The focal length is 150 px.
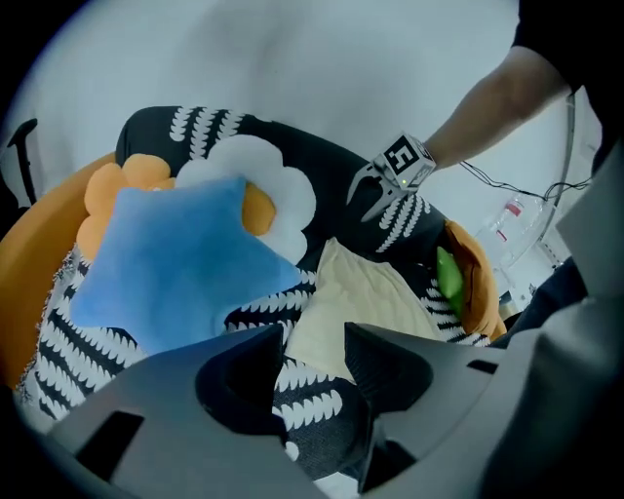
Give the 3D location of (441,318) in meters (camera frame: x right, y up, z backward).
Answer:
(0.426, -0.225, -0.370)

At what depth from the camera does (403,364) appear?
0.154 ft

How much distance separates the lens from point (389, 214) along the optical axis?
0.50m

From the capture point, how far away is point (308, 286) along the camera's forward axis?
29.5 cm

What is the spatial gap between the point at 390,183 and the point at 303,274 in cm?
26.1

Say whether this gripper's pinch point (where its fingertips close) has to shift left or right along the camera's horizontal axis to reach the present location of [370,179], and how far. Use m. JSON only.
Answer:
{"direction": "right", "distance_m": 0.122}

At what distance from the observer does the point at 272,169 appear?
0.28 meters

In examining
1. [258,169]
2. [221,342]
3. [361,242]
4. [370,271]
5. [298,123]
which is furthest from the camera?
[361,242]

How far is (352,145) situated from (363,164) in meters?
0.07

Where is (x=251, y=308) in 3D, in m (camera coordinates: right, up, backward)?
(-0.097, -0.092, -0.213)

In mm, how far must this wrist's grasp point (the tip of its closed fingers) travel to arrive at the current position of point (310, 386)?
151

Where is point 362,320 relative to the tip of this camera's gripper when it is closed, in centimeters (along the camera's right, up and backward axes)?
(9.9, -9.8, -18.2)

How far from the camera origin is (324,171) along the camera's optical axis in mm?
374

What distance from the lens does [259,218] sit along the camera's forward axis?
292 millimetres

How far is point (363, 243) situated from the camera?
1.780 ft

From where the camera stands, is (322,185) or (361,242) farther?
(361,242)

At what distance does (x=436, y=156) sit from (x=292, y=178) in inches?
12.27

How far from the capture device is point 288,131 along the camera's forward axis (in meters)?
0.30

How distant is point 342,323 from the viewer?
0.859 ft

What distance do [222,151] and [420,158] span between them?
0.36 m

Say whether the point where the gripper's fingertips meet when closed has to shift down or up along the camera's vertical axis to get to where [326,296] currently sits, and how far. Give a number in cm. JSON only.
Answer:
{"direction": "down", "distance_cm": 4.2}

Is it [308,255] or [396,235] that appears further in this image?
[396,235]

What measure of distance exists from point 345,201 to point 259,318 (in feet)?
1.28

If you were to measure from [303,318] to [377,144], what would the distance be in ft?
1.73

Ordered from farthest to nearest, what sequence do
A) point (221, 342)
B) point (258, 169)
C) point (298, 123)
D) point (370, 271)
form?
point (370, 271)
point (298, 123)
point (258, 169)
point (221, 342)

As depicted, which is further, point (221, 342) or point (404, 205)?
point (404, 205)

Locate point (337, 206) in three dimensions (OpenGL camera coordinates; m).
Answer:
(0.078, 0.138, -0.442)
